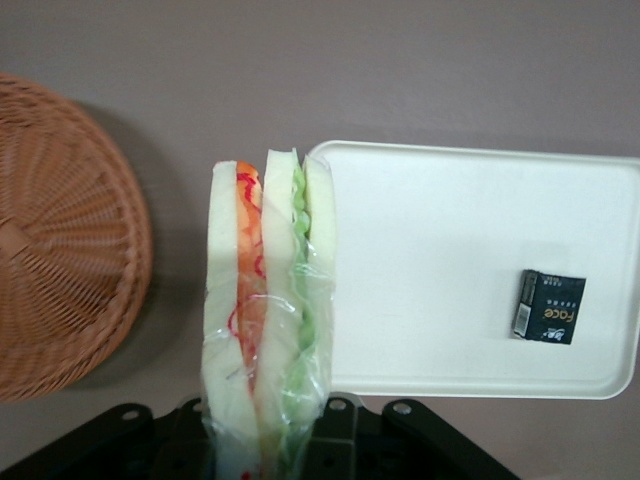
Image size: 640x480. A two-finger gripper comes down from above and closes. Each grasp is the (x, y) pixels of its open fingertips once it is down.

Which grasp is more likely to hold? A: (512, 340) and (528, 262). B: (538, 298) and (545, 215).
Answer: A

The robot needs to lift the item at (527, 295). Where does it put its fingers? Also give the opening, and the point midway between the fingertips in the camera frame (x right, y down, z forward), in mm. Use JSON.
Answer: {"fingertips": [[535, 343], [545, 263]], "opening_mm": 88, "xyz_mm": [234, 63, 414]}

